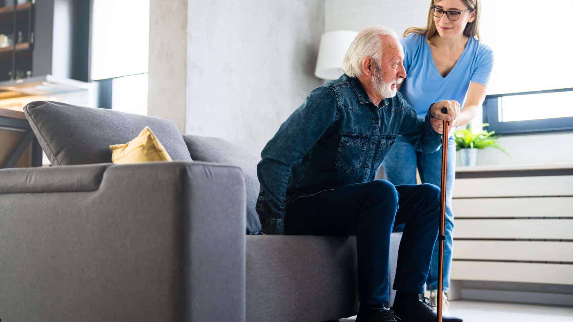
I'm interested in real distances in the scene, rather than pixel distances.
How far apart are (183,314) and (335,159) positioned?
827 mm

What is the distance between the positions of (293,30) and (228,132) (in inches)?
48.5

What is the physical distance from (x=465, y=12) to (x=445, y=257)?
3.14ft

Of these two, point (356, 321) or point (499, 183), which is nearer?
point (356, 321)

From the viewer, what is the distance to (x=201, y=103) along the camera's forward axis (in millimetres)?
3373

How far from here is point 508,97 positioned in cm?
402

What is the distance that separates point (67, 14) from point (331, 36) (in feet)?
9.78

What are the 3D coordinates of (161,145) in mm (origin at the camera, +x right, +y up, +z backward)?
(-371, 47, -1685)

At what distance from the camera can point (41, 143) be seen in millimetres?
1796

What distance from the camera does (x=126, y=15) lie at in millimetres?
5406

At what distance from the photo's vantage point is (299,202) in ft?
6.13

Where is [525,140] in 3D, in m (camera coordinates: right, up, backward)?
(1.62, 0.14, -3.85)

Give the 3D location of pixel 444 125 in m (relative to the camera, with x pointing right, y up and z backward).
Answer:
(0.53, 0.12, -1.88)

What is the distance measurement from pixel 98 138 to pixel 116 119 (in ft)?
0.51

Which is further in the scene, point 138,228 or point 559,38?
point 559,38

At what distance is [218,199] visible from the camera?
1.29m

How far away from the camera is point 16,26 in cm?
618

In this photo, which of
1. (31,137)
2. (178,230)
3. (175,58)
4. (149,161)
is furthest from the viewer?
(175,58)

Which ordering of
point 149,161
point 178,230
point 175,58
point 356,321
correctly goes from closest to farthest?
point 178,230 → point 149,161 → point 356,321 → point 175,58

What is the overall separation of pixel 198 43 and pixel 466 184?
6.05ft

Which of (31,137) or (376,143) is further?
(31,137)

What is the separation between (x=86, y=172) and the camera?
4.49ft

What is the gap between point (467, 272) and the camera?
3439mm
